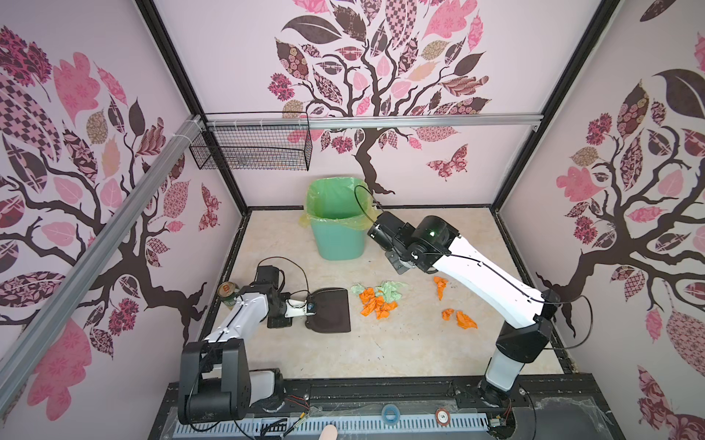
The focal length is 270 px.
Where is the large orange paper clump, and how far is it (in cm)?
(374, 304), 92.1 cm
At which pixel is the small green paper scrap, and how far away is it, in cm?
(359, 288), 95.6 cm
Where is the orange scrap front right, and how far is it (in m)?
(463, 320), 0.879 m
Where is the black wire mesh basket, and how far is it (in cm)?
(284, 146), 80.9 cm
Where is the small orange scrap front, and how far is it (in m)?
(446, 314), 0.897 m
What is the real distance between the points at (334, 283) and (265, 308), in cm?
39.6
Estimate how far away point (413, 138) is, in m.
1.03
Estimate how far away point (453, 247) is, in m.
0.47
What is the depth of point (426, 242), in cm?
45.3
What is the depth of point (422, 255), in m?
0.46
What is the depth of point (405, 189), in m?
1.23
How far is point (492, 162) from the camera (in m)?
1.14
